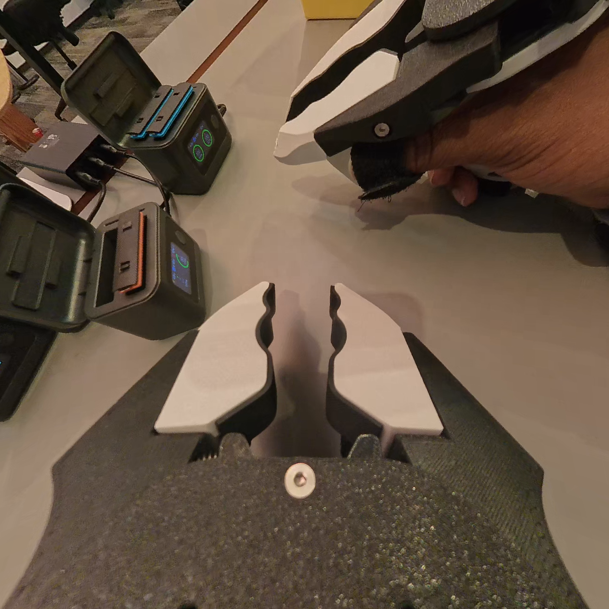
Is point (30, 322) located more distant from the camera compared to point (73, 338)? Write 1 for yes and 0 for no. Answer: 0
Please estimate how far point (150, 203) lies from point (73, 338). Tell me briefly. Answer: Point (150, 203) and point (73, 338) are 13.0 cm apart.
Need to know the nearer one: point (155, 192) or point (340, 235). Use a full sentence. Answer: Of point (155, 192) and point (340, 235), the shallower in depth is point (340, 235).
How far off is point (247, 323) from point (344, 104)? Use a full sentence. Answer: The direct distance between point (344, 104) and point (247, 323) works out to 10.3 cm.
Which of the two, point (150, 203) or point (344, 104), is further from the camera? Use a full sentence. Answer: Measured from the camera, the farther of point (150, 203) and point (344, 104) is point (150, 203).
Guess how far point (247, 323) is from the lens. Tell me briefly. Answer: The camera depth at point (247, 323) is 9.6 cm.
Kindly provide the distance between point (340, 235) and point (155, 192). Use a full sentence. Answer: Taking depth into account, point (340, 235) and point (155, 192) are 19.5 cm apart.
